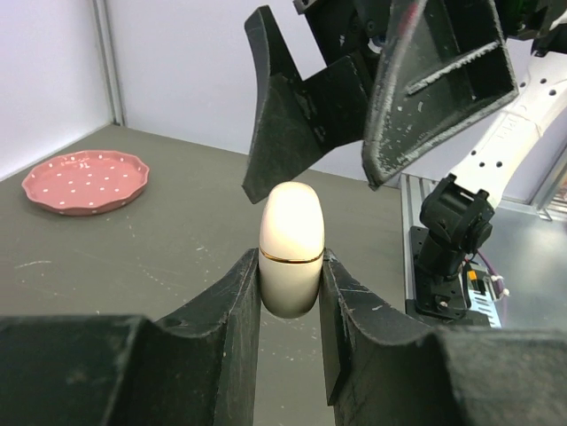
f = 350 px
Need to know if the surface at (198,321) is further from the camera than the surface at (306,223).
no

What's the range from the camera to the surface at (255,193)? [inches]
about 8 inches

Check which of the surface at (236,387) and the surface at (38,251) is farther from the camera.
the surface at (38,251)

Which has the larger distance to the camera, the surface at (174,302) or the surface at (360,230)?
the surface at (360,230)

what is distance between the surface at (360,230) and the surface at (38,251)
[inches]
about 20 inches

